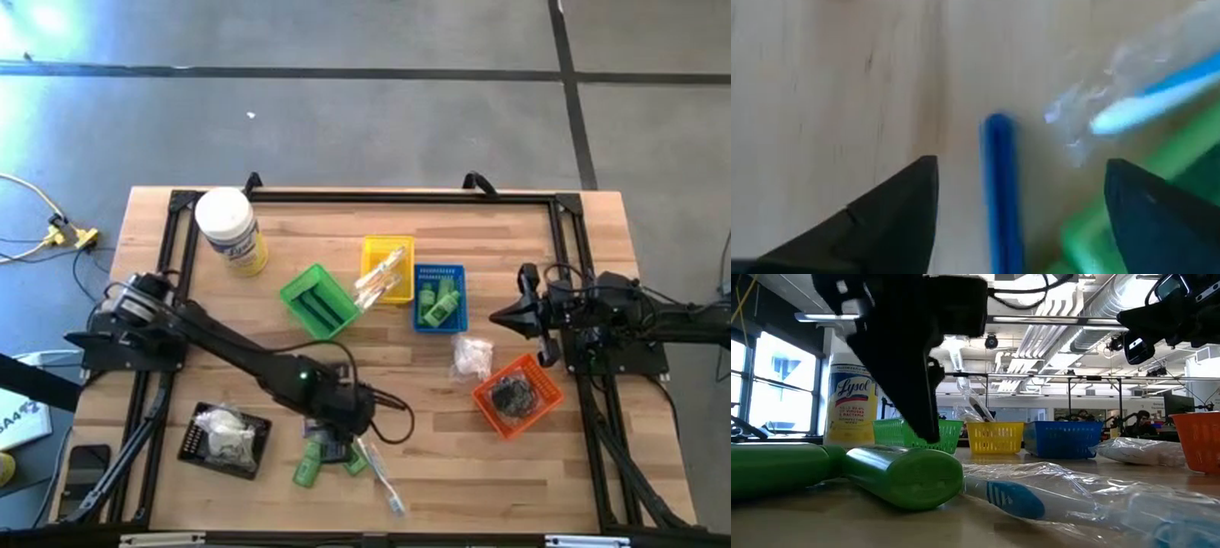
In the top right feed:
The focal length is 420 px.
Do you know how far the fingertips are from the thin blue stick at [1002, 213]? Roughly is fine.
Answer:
1 inch
